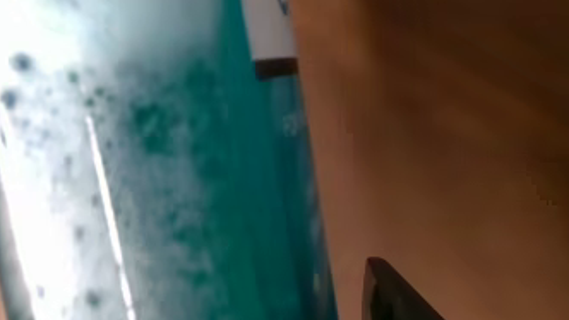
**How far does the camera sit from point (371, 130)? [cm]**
26.3

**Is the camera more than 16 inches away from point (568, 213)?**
no

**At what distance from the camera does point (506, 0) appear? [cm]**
27.3

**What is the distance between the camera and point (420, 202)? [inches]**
10.3

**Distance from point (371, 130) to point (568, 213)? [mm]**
94

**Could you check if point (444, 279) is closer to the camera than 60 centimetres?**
yes

